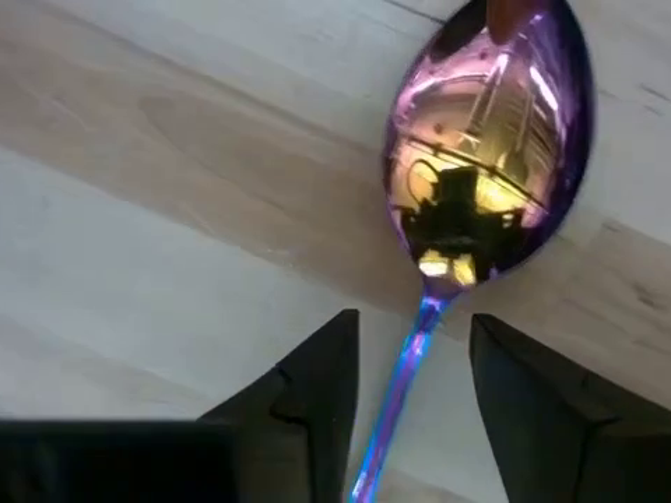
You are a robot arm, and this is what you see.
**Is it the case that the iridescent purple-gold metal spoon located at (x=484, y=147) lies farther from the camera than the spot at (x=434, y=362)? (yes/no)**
No.

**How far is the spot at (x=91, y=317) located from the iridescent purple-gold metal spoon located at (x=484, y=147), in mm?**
~110 mm.

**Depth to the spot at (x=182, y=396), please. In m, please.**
~0.131 m.

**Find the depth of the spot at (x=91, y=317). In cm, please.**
~12.8 cm.

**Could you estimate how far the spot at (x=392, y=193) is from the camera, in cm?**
~9.7 cm.

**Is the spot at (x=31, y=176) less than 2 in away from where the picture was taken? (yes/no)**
No.

